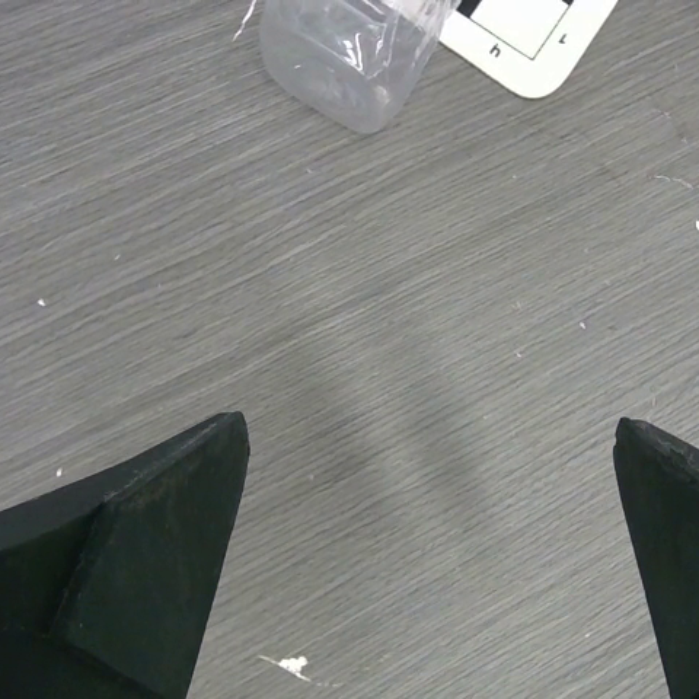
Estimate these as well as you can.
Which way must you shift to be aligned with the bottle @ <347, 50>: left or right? Confirmed: left.
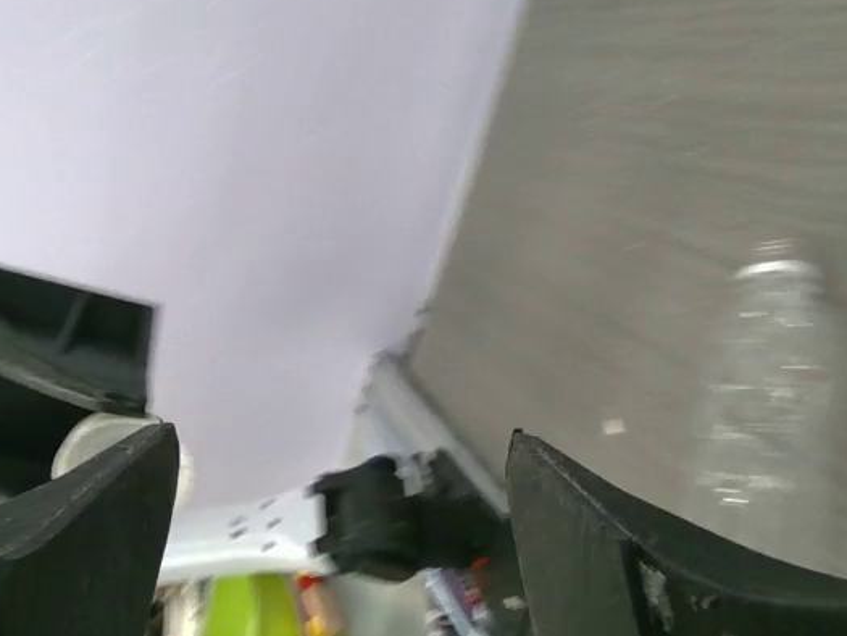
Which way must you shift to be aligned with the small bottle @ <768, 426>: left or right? Confirmed: right.
